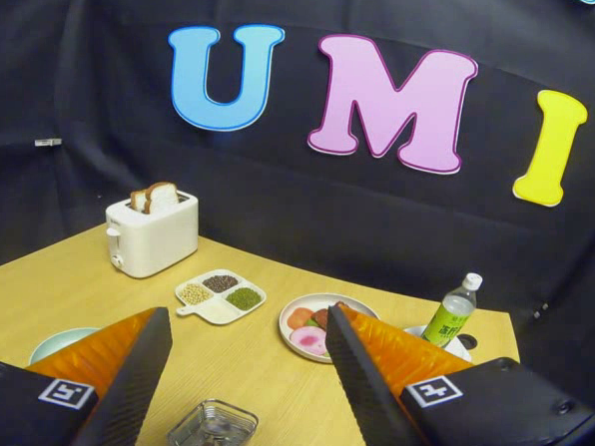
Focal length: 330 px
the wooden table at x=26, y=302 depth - 48.8 centimetres.
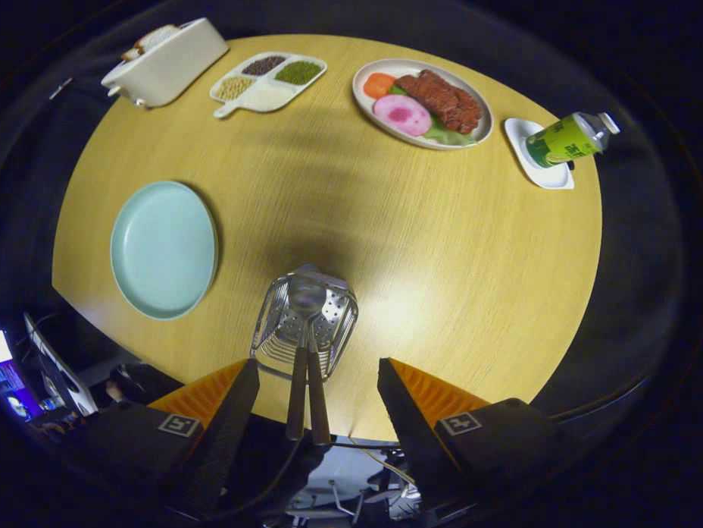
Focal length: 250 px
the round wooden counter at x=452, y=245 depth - 28.2 centimetres.
